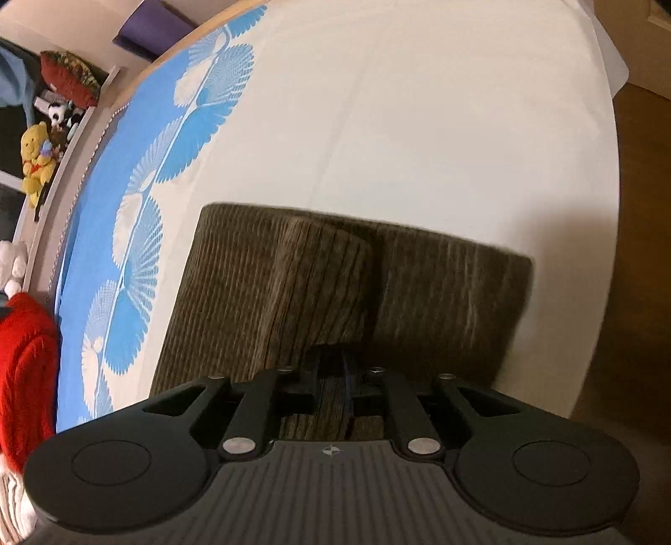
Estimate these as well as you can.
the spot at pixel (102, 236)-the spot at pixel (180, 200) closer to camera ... The spot at pixel (180, 200)
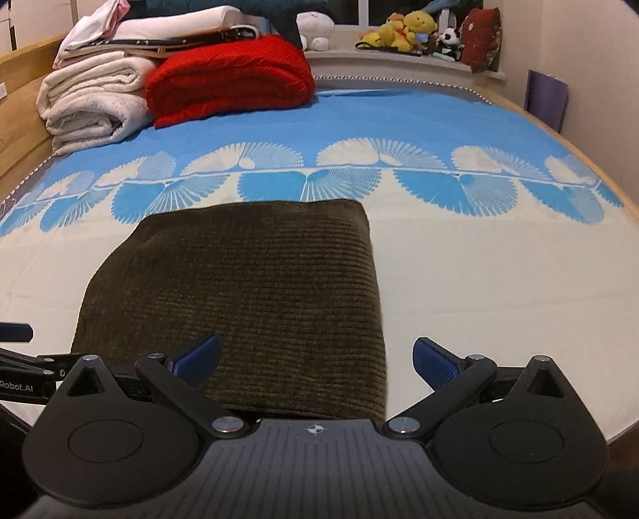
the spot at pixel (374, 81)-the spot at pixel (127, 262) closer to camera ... The spot at pixel (127, 262)
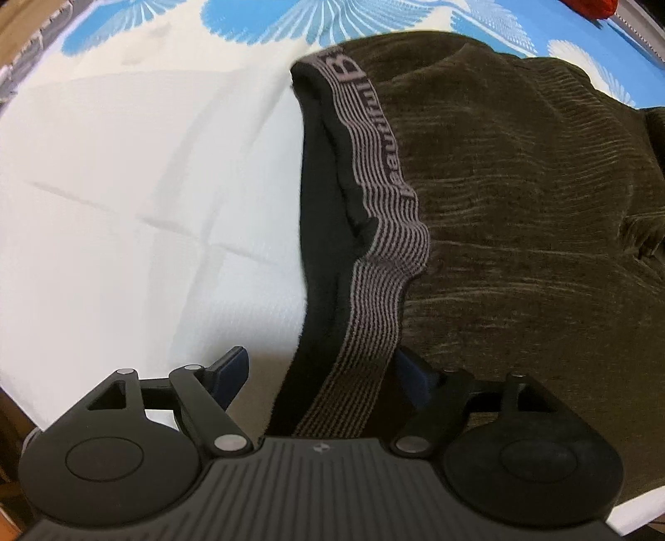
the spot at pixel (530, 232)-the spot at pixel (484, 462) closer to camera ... The spot at pixel (484, 462)
